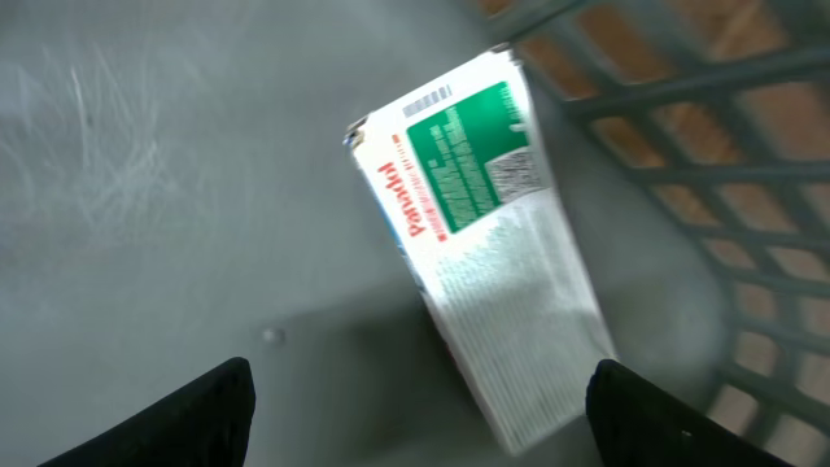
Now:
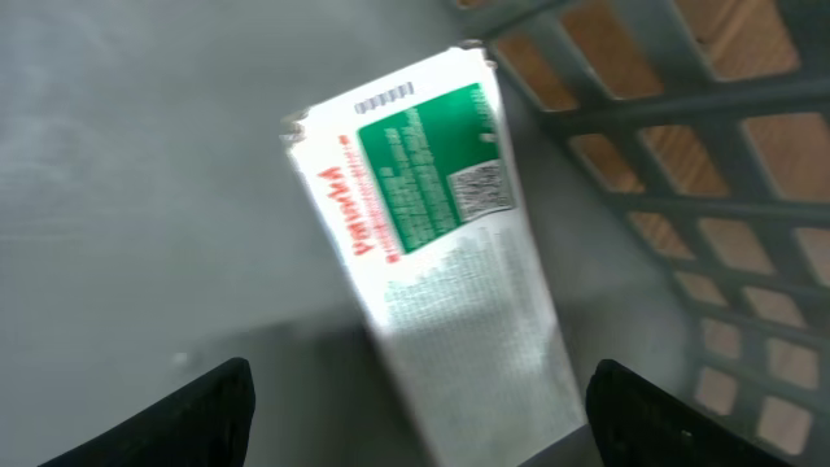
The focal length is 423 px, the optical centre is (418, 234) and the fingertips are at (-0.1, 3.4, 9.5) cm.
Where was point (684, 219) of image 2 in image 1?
[703, 187]
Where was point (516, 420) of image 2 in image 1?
[560, 380]
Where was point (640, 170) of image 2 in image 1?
[657, 146]
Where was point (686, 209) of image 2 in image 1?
[703, 178]
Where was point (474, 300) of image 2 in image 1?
[514, 272]
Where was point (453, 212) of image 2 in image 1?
[491, 194]
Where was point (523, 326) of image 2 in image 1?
[560, 294]
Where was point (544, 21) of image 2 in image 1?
[561, 22]
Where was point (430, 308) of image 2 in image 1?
[475, 280]
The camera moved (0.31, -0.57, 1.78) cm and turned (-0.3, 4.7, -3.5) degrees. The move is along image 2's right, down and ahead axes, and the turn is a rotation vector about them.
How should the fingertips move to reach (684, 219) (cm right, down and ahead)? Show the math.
In image 1: (703, 187)
Lens distortion: small
With the camera's turn undone = (703, 187) rotated by (0.3, -4.7, 3.5) degrees = (657, 203)
Shift in x = 657 − 684 = -27 px
Pixels from centre = 657 − 418 = 239 px
Depth = (focal length × move right − pixels from centre × move ahead) / shift = (423 × 0.31 − 239 × 1.78) / (-27) = (131.13 − 425.42) / (-27) = -294.29 / (-27) = 10.9 cm
Right of the camera = (x − centre x) × depth / focal length = (684 − 418) × 10.9 / 423 = 6.9 cm
Down from the camera = (y − centre y) × depth / focal length = (219 − 234) × 10.9 / 423 = -0.4 cm
From the fingertips = (right, down, depth) − fingertips = (6.9, -0.4, 10.9) − (-0.1, 3.4, 9.5) = (7.0, -3.8, 1.4) cm
Would the fingertips close on that exact spot? no
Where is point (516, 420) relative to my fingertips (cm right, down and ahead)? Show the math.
In image 1: (560, 380)
Lens distortion: small
With the camera's turn undone = (560, 380) rotated by (0.3, -4.7, 3.5) degrees = (513, 381)
Shift in y = 381 − 420 = -39 px
Pixels from centre = 381 − 234 = 147 px
Depth = (focal length × move down − pixels from centre × move ahead) / shift = (423 × (-0.57) − 147 × 1.78) / (-39) = (-241.11 − 261.66) / (-39) = -502.77 / (-39) = 12.9 cm
Right of the camera = (x − centre x) × depth / focal length = (516 − 418) × 12.9 / 423 = 3.0 cm
Down from the camera = (y − centre y) × depth / focal length = (420 − 234) × 12.9 / 423 = 5.7 cm
From the fingertips = (right, down, depth) − fingertips = (3.0, 5.7, 12.9) − (-0.1, 3.4, 9.5) = (3.1, 2.3, 3.4) cm
Would the fingertips close on that exact spot? no
